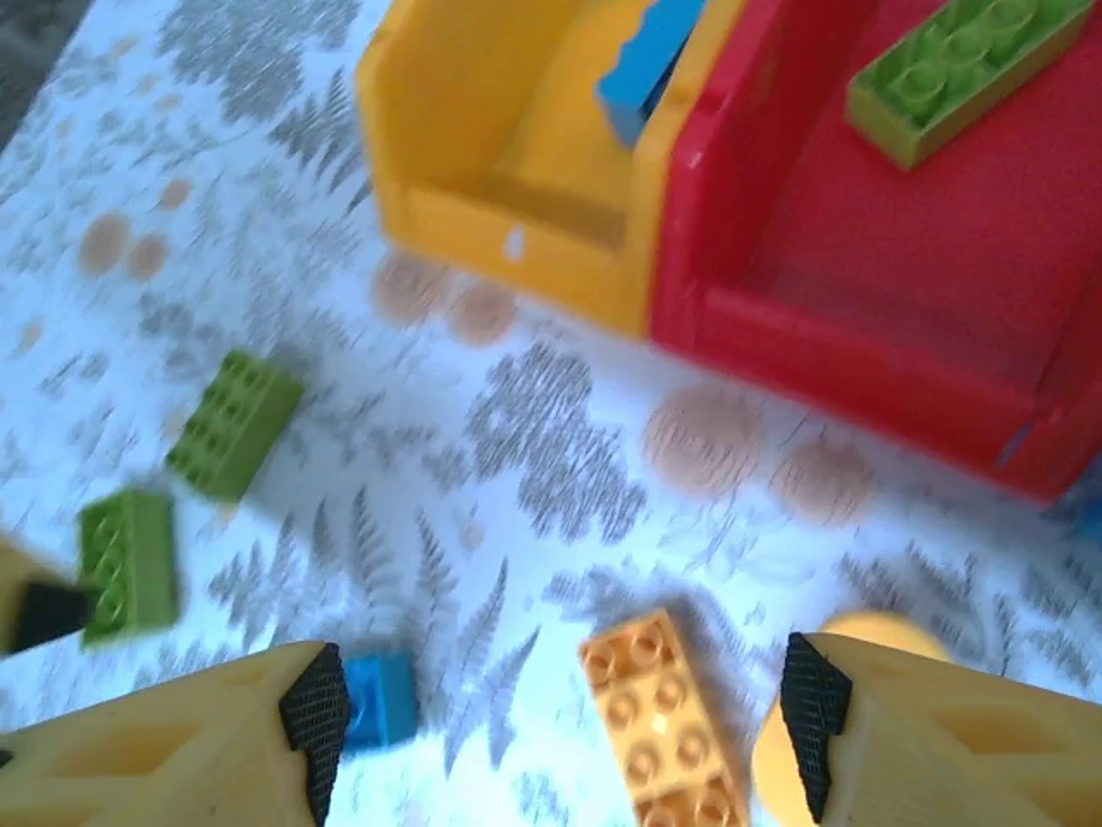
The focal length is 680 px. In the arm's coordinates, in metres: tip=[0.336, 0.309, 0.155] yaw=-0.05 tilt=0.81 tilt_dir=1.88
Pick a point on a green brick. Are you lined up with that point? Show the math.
Green brick: pixel (977, 50)
Spot straight below the gripper: (709, 641)
Error right in the picture ≈ 0.103 m
Error up in the picture ≈ 0.177 m
Picture right, in the arm's axes = (cos(yaw), sin(yaw)) = (cos(-0.05), sin(-0.05)) = (0.999, -0.050)
Picture up, in the arm's axes = (-sin(yaw), cos(yaw)) = (0.050, 0.999)
Move = error right * picture right + error up * picture up = 0.103 * (0.999, -0.050) + 0.177 * (0.050, 0.999) = (0.112, 0.172) m
New position = tip + move = (0.336, 0.309) + (0.112, 0.172) = (0.448, 0.481) m
Length of the move = sqrt(0.112^2 + 0.172^2) = 0.205 m
Lined up (within 0.02 m)? 0.205 >= 0.02, so no
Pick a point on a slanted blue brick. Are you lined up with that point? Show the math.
Slanted blue brick: pixel (629, 93)
Spot straight below the gripper: (709, 641)
Error right in the picture ≈ -0.007 m
Error up in the picture ≈ 0.188 m
Picture right, in the arm's axes = (cos(yaw), sin(yaw)) = (cos(-0.05), sin(-0.05)) = (0.999, -0.050)
Picture up, in the arm's axes = (-sin(yaw), cos(yaw)) = (0.050, 0.999)
Move = error right * picture right + error up * picture up = -0.007 * (0.999, -0.050) + 0.188 * (0.050, 0.999) = (0.002, 0.188) m
New position = tip + move = (0.336, 0.309) + (0.002, 0.188) = (0.338, 0.497) m
Length of the move = sqrt(0.002^2 + 0.188^2) = 0.188 m
Lined up (within 0.02 m)? 0.188 >= 0.02, so no
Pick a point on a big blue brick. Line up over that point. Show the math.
Big blue brick: pixel (381, 679)
Spot straight below the gripper: (709, 641)
Error right in the picture ≈ -0.111 m
Error up in the picture ≈ -0.012 m
Picture right, in the arm's axes = (cos(yaw), sin(yaw)) = (cos(-0.05), sin(-0.05)) = (0.999, -0.050)
Picture up, in the arm's axes = (-sin(yaw), cos(yaw)) = (0.050, 0.999)
Move = error right * picture right + error up * picture up = -0.111 * (0.999, -0.050) + (-0.012) * (0.050, 0.999) = (-0.111, -0.006) m
New position = tip + move = (0.336, 0.309) + (-0.111, -0.006) = (0.225, 0.303) m
Length of the move = sqrt((-0.111)^2 + (-0.006)^2) = 0.111 m
Already lined up (within 0.02 m)? 0.111 >= 0.02, so no
